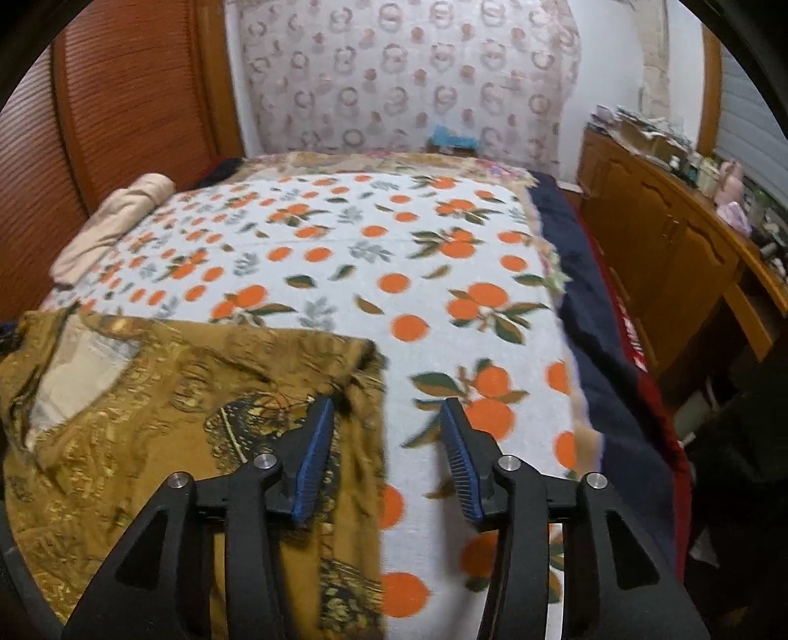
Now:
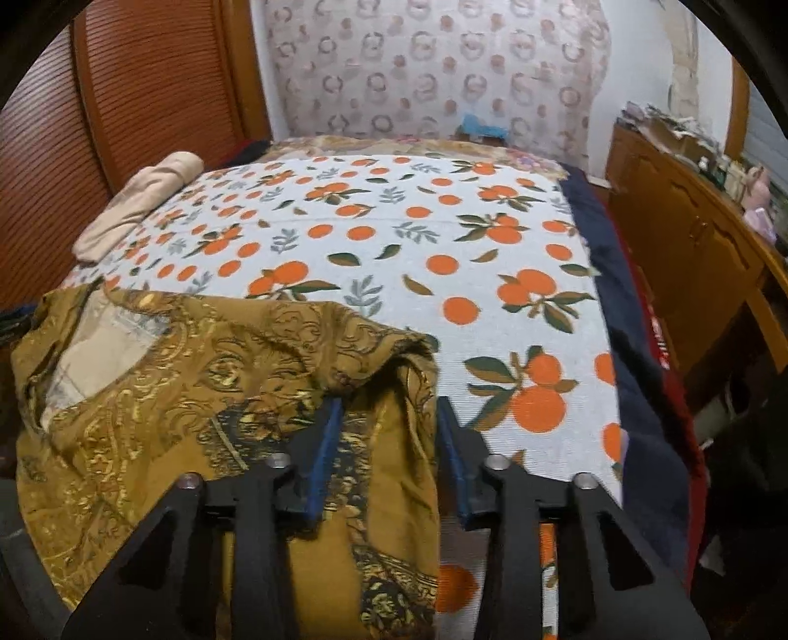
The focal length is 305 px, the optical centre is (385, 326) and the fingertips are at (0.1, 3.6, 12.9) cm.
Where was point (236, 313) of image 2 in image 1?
[200, 337]
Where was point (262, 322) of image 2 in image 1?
[223, 345]
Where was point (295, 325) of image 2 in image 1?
[253, 347]
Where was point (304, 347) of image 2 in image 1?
[261, 368]
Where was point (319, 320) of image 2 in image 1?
[276, 342]
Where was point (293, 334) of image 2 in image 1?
[252, 355]
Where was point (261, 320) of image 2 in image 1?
[222, 343]
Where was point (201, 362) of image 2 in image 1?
[169, 384]
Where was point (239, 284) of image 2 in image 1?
[203, 308]
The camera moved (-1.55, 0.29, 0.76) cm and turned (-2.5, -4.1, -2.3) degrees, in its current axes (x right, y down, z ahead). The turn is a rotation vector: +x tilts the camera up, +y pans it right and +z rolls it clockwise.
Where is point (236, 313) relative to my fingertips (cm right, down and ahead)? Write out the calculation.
In image 1: (200, 337)
Lens distortion: too large to triangulate
Depth by eye ≈ 15.5 cm
Right of the camera ≈ -8.3 cm
Down from the camera ≈ -0.7 cm
Offset = (right, down, depth) - fingertips = (-8.3, -0.7, 15.5) - (0.1, 3.6, 12.9) = (-8.4, -4.3, 2.6) cm
If I closed now, would that point be between the fingertips? no
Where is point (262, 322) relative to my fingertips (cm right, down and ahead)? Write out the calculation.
In image 1: (223, 345)
Lens distortion: too large to triangulate
Depth by eye ≈ 15.0 cm
Right of the camera ≈ -6.4 cm
Down from the camera ≈ -0.2 cm
Offset = (right, down, depth) - fingertips = (-6.4, -0.2, 15.0) - (0.1, 3.6, 12.9) = (-6.5, -3.8, 2.1) cm
If I closed now, would that point be between the fingertips? no
